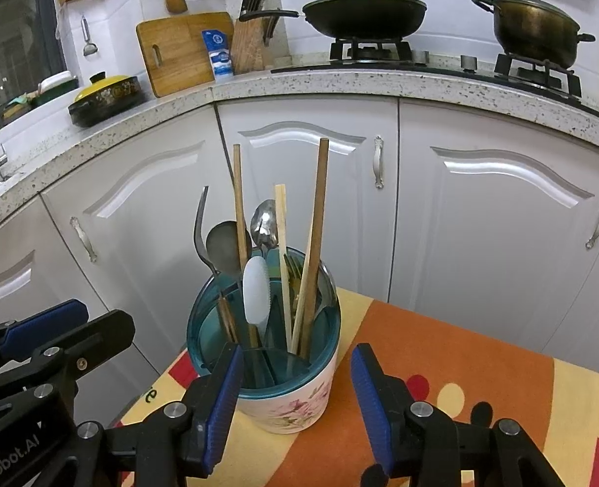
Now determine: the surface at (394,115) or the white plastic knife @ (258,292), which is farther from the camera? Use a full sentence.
Of the surface at (394,115) and the white plastic knife @ (258,292), the one with the larger depth is the surface at (394,115).
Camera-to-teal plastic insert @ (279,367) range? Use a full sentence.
From the lens, the teal plastic insert @ (279,367) is about 238 millimeters away.
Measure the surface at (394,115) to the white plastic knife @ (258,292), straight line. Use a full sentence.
Taking depth into account, the surface at (394,115) and the white plastic knife @ (258,292) are 420 millimeters apart.
